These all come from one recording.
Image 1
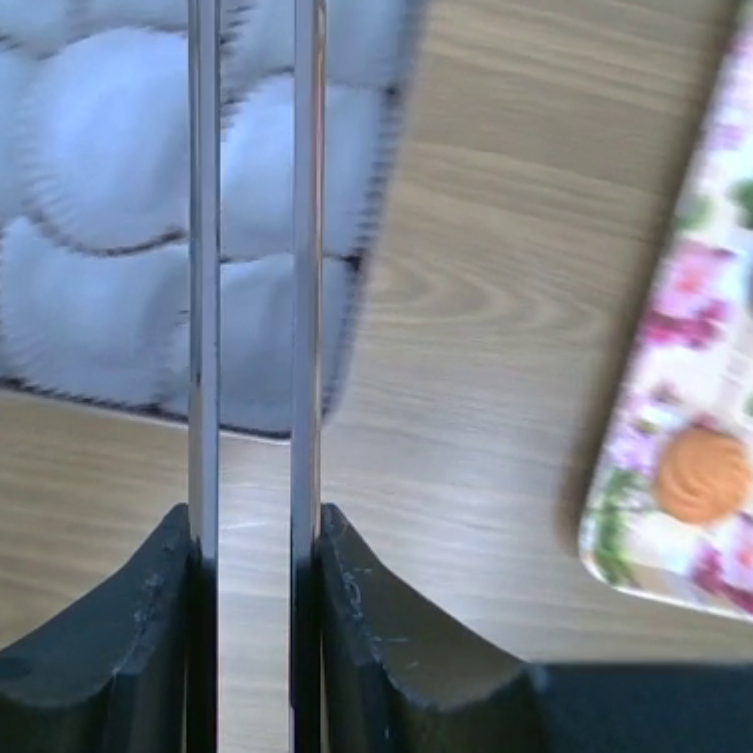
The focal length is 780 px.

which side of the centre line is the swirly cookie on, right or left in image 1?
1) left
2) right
2)
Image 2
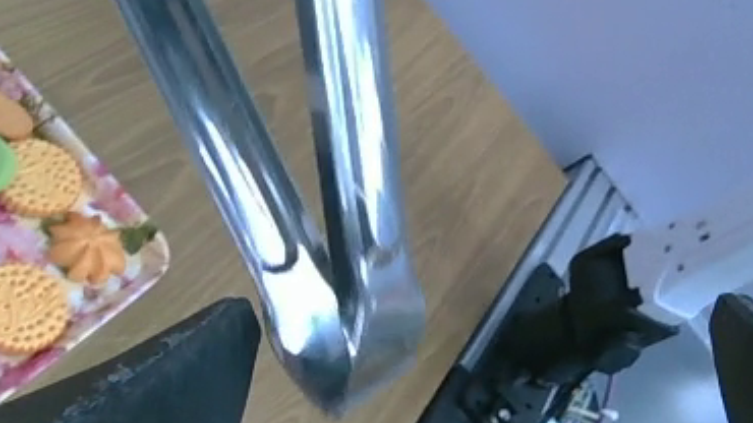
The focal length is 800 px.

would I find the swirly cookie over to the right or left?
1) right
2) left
2)
